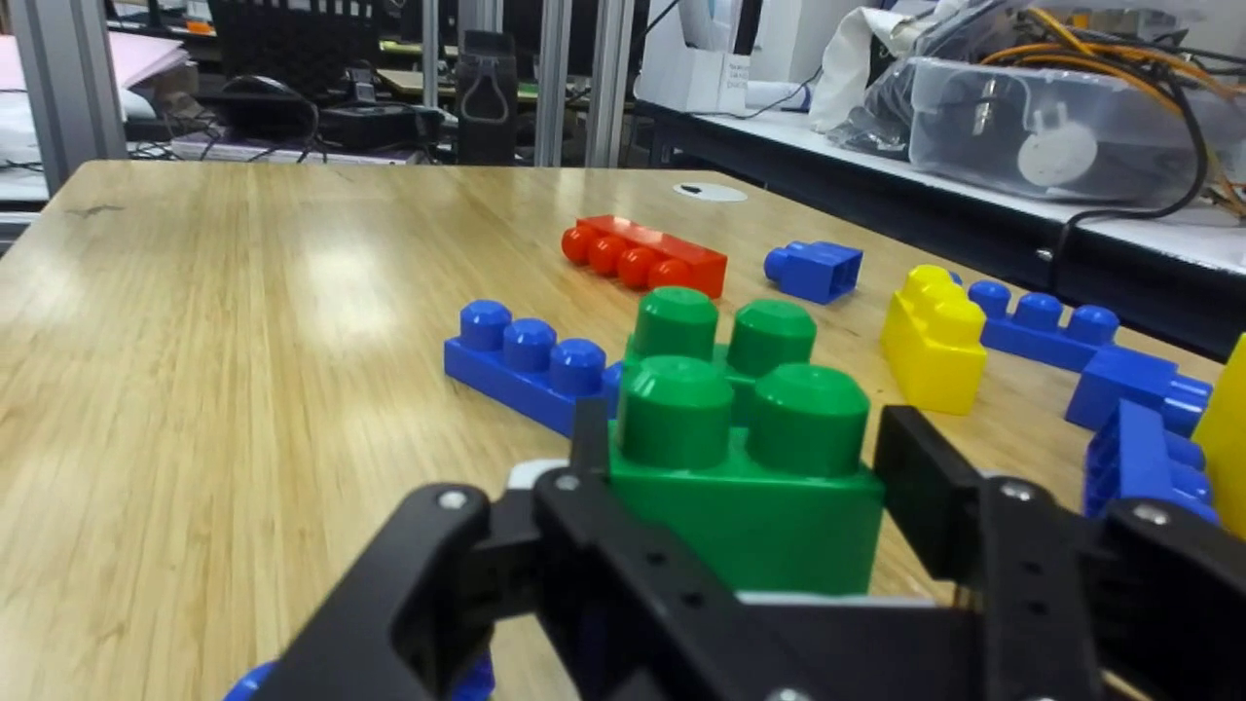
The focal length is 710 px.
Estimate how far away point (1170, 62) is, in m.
0.756
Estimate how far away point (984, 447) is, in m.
0.358
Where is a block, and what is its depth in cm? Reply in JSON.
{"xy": [655, 261], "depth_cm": 51.5}
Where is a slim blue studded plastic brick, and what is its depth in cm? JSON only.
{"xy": [1023, 332], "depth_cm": 47.3}
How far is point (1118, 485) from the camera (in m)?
0.276
